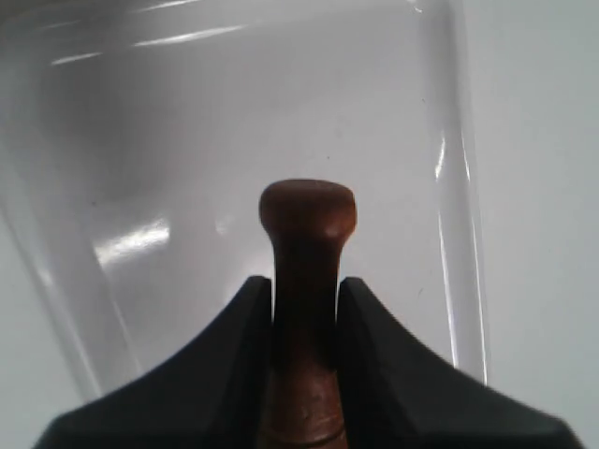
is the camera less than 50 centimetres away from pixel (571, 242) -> Yes
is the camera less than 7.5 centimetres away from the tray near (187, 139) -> No
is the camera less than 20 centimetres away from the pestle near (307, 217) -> Yes
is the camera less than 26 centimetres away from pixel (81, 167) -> Yes
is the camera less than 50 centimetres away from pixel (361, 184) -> Yes
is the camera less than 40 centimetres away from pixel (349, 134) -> Yes
